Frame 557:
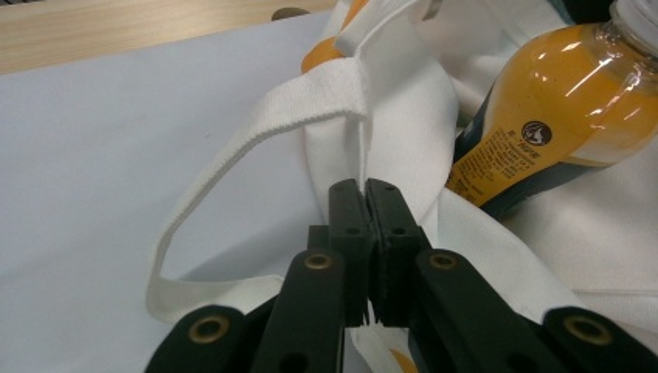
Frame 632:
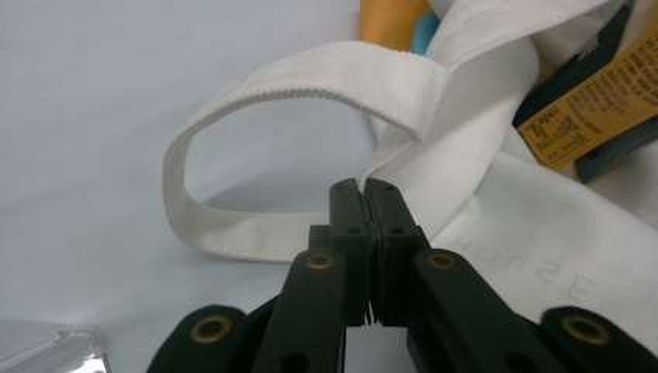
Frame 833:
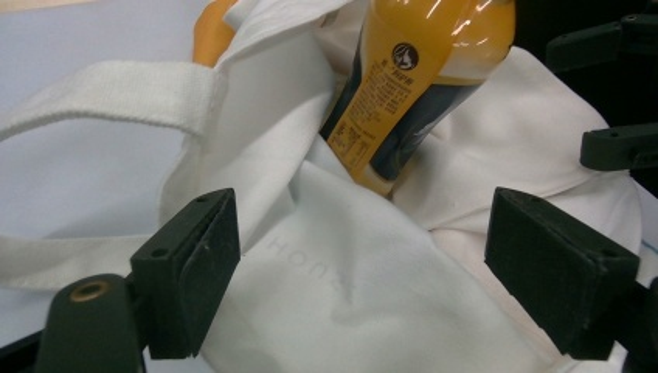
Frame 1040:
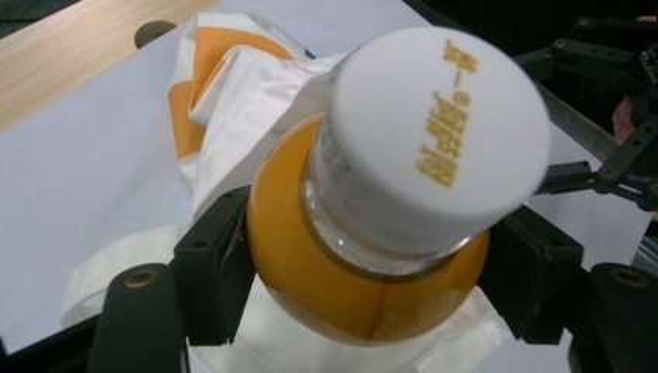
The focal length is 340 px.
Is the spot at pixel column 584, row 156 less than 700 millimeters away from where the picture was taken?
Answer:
yes
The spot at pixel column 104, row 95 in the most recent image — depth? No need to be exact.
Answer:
298 millimeters
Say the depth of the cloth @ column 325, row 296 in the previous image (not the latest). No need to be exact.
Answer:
150 millimeters
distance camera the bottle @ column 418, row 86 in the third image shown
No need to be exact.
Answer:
133 millimeters
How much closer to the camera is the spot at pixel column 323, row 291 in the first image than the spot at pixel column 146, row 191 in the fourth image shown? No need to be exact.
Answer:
215 millimeters
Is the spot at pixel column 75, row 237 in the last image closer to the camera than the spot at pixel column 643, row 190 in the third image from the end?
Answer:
no
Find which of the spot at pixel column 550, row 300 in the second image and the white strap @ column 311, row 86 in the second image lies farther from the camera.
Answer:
the spot at pixel column 550, row 300 in the second image
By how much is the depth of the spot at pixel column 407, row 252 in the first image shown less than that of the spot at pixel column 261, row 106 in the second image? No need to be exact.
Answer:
115 millimeters
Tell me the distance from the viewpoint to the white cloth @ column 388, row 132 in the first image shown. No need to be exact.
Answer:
169 millimeters
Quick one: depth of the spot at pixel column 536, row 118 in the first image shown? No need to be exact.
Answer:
126 millimeters
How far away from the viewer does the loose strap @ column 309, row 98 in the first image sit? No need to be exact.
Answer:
94 millimeters
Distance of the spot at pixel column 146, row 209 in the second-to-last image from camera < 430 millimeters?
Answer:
yes
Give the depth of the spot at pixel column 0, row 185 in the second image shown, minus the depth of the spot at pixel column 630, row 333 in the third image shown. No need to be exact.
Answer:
87 millimeters
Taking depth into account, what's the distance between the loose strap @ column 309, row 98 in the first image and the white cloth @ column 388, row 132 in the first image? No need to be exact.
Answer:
83 millimeters
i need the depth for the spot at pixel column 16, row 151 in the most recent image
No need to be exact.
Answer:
268 millimeters
